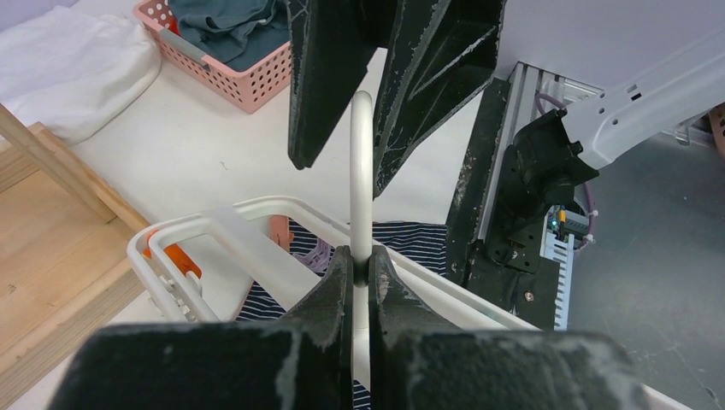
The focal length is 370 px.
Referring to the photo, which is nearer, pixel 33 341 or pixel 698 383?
pixel 33 341

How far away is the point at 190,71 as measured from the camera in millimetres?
559

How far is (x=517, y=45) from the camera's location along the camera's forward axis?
25.82 inches

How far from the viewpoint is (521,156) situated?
1.381 ft

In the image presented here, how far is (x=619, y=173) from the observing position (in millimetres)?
569

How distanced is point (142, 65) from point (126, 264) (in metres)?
0.316

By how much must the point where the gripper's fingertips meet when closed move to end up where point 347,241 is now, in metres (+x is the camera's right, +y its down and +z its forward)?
(-0.013, 0.006, 0.110)

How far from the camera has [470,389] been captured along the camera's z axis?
3.1cm

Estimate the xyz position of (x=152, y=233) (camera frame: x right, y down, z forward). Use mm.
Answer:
(-150, 19, 255)

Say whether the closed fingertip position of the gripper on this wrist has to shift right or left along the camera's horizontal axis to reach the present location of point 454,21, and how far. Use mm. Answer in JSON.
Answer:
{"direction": "right", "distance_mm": 36}

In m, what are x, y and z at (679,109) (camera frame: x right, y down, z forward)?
(0.276, -0.086, 0.325)

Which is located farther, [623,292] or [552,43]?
[552,43]

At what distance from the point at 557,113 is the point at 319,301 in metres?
0.399

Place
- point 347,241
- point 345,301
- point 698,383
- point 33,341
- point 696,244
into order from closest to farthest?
point 345,301 → point 347,241 → point 33,341 → point 698,383 → point 696,244

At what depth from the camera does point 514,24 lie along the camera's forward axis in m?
0.630

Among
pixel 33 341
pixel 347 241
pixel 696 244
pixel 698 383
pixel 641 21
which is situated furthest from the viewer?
pixel 641 21

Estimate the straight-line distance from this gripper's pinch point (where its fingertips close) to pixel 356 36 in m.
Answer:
0.092

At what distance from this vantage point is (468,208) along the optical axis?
52.5 cm

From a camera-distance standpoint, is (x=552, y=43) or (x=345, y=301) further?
(x=552, y=43)

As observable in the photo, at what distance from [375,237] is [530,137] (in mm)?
215

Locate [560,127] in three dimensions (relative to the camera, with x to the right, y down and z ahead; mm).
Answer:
(205, -84, 392)

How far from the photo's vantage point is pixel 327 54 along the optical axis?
14.3cm

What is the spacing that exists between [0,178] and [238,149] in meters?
0.271

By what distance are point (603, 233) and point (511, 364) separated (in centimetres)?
57.6

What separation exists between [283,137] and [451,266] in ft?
0.973

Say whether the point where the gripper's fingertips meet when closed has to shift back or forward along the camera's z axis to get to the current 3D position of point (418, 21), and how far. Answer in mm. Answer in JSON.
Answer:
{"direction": "back", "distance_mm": 33}

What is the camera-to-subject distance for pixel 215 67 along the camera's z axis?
47.4cm
